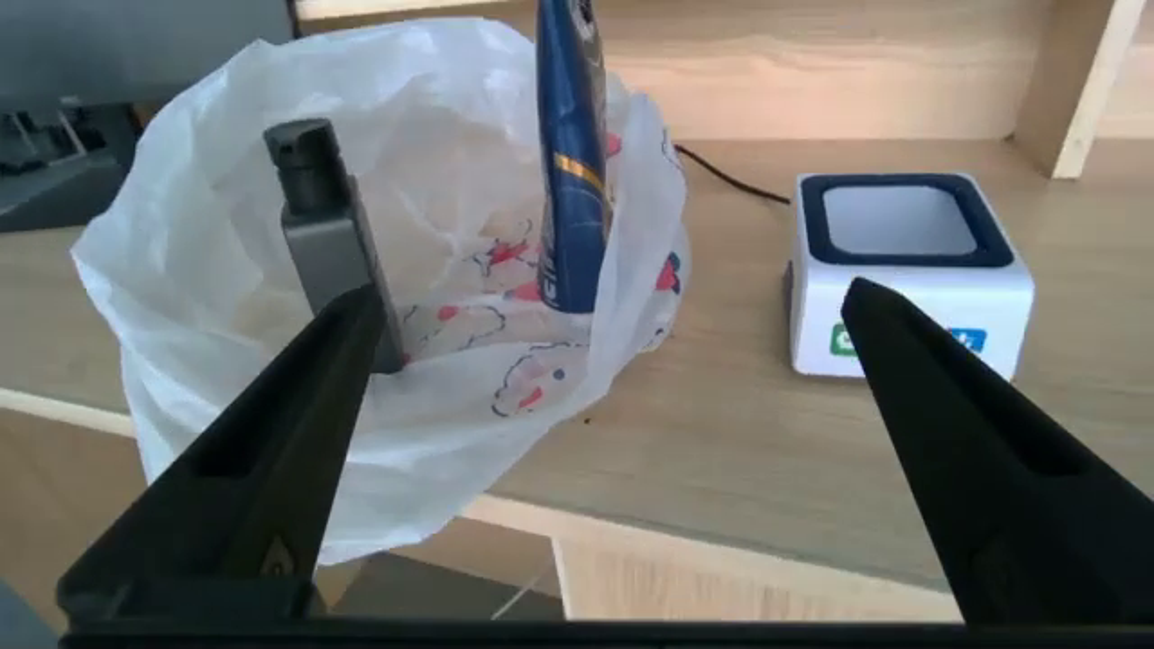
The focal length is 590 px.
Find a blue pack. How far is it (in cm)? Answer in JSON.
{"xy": [570, 69], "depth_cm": 24.5}
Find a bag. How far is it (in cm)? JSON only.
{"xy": [422, 91], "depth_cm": 38.4}
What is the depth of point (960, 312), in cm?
27.1
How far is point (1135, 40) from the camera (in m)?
0.473
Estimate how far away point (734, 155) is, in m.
0.596
